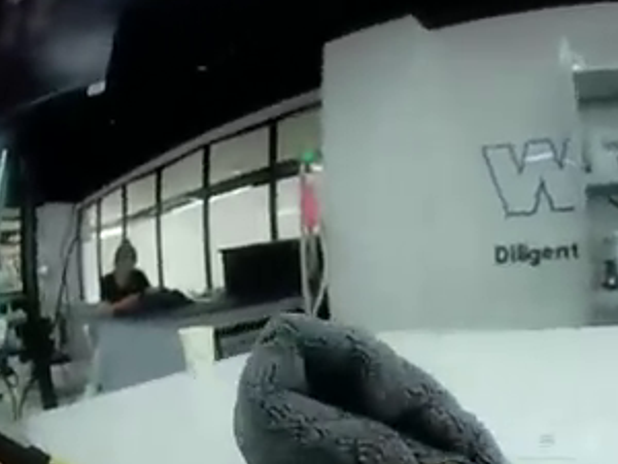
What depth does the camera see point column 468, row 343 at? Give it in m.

Somewhere near 0.807 metres.

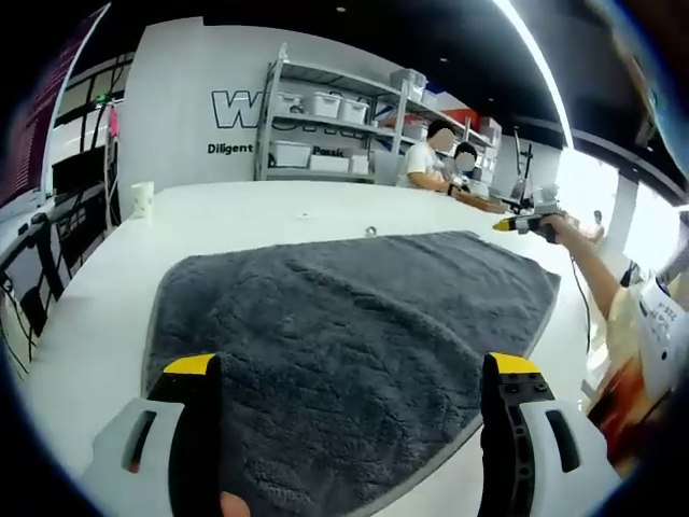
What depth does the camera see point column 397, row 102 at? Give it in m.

Somewhere near 2.638 metres.

